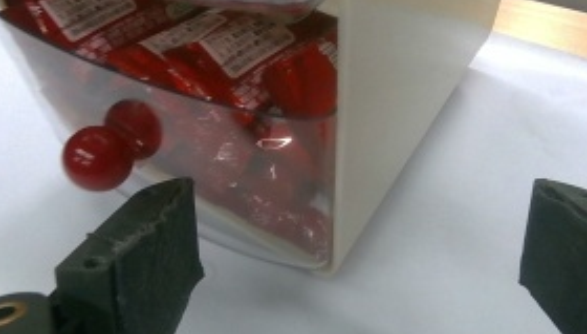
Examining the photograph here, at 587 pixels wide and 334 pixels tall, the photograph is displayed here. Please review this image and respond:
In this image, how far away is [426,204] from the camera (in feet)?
0.580

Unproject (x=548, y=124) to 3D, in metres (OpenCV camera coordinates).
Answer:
(0.118, -0.019, 0.205)

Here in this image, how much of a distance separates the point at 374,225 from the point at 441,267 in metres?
0.029

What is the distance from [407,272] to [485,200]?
0.155 ft

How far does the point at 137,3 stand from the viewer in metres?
0.151

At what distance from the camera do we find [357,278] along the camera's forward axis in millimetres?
157

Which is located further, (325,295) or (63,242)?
(63,242)

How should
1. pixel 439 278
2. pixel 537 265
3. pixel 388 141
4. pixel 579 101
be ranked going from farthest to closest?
pixel 579 101, pixel 439 278, pixel 388 141, pixel 537 265

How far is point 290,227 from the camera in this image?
0.436 feet

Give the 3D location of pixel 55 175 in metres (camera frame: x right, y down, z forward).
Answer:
(-0.100, 0.004, 0.198)

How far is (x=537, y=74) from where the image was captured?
0.231 metres

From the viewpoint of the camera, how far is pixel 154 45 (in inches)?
5.25

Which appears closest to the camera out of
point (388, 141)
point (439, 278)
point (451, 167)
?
point (388, 141)

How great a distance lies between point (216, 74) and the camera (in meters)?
0.125

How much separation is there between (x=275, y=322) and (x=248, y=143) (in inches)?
2.48

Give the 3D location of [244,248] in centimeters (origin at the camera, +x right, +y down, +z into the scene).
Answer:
(-1.7, 2.9, 16.3)

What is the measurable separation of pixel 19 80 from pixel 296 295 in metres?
0.192

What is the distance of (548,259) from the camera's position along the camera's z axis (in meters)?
0.085

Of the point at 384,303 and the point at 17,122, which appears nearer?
the point at 384,303

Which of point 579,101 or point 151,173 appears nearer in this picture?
point 151,173

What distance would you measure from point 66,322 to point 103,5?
11.2cm

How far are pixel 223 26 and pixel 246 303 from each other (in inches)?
3.52

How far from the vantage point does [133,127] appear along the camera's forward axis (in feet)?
0.413
